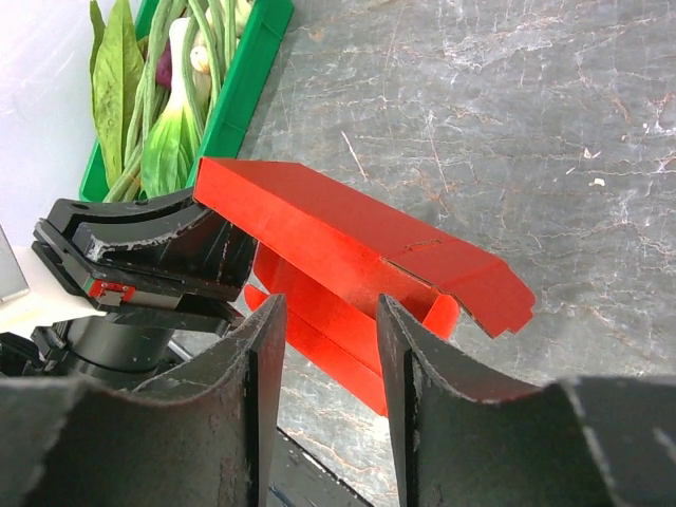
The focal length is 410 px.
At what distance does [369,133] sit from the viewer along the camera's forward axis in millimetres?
442

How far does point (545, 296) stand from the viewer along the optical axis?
33.9 cm

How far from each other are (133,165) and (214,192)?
16.46 inches

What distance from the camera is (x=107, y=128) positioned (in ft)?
1.85

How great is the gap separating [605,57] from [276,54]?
0.36 metres

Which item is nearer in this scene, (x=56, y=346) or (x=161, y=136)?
(x=56, y=346)

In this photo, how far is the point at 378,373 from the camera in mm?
267

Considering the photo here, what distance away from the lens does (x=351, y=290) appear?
169 millimetres

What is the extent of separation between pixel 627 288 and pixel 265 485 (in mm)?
317

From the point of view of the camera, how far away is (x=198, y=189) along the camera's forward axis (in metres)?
0.23

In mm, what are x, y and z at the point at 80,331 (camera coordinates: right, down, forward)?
(-129, 39, 207)

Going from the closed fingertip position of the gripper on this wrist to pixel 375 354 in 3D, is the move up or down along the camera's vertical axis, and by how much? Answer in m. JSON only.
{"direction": "down", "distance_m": 0.047}

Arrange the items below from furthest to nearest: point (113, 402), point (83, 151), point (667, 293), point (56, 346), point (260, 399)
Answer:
point (83, 151), point (667, 293), point (56, 346), point (260, 399), point (113, 402)

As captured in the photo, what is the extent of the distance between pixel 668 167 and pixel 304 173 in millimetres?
274

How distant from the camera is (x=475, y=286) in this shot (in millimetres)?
165

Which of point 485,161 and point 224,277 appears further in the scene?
point 485,161

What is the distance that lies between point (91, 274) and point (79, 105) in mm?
565

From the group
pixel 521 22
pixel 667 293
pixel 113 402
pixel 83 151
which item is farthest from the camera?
pixel 83 151

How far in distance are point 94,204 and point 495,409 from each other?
0.732 ft

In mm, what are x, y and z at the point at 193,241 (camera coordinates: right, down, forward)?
(-78, -7, 227)

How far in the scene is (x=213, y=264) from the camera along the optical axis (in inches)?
9.56

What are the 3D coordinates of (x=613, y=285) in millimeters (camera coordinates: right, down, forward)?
(214, 24, 315)

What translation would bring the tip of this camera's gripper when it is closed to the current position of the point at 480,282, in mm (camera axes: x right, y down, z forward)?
(61, -7, 19)

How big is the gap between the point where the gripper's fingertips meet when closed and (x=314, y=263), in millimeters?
34

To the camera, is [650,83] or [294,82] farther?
[294,82]

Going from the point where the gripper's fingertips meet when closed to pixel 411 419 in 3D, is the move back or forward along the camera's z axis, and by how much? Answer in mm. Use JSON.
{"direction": "back", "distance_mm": 62}

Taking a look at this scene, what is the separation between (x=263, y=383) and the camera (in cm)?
10.2
